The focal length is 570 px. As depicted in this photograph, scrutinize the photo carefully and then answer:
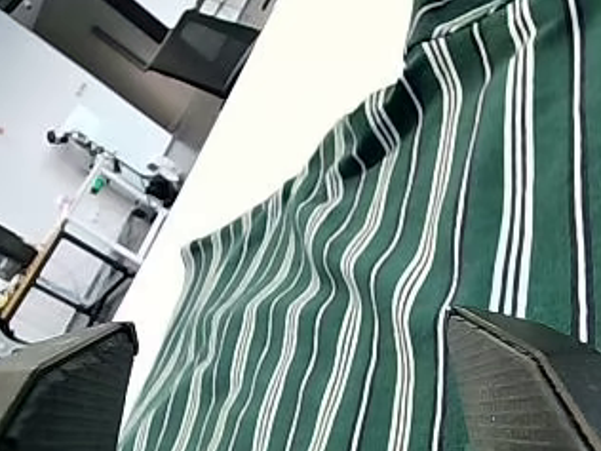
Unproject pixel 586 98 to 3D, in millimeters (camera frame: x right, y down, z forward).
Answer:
(99, -43, 217)

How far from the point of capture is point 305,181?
0.40 metres

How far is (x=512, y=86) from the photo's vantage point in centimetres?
26.1

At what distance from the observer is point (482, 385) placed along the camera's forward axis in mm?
87

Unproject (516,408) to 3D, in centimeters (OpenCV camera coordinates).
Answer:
(2.8, 2.4, 7.4)

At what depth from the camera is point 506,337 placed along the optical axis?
0.259 ft

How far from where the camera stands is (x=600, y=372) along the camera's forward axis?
2.73 inches

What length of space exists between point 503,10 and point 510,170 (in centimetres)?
10.6

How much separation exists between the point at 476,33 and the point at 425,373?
0.602 ft

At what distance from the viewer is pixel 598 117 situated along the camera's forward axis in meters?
0.21

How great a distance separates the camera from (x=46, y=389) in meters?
0.06

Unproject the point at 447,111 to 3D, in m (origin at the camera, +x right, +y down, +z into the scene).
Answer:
(0.072, -0.054, 0.299)

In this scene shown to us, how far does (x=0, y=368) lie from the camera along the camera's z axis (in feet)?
0.23

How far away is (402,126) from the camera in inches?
12.96
